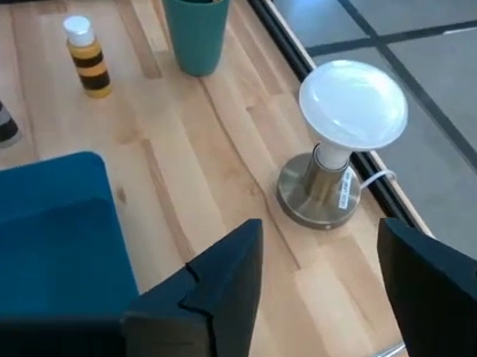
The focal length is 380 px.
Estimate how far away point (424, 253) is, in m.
0.081
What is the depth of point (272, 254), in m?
0.404
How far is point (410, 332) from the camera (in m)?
0.086
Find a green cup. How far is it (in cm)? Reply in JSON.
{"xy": [194, 14], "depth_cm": 43.1}
